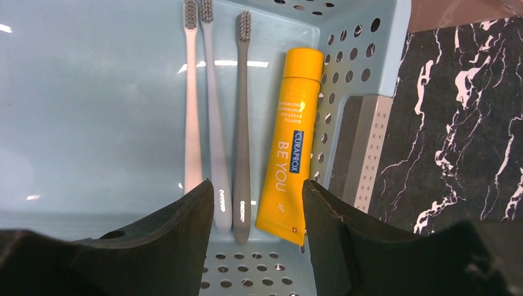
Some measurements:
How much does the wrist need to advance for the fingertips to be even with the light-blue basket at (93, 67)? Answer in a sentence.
Ignoring sideways offset, the light-blue basket at (93, 67) is ahead of the fingertips along the gripper's pointing direction by 3.0in.

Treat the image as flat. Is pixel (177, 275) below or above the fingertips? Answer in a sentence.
In the image, pixel (177, 275) is below the fingertips.

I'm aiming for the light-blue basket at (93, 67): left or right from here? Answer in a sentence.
With the gripper as reference, the light-blue basket at (93, 67) sits to the left.

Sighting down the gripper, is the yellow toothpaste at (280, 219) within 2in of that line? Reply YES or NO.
NO.

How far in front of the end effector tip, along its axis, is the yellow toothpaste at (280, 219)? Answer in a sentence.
Depth-wise, along the approach, the yellow toothpaste at (280, 219) lies in front of the fingers by 0.6in.

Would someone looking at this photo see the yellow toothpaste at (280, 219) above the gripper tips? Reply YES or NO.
NO.

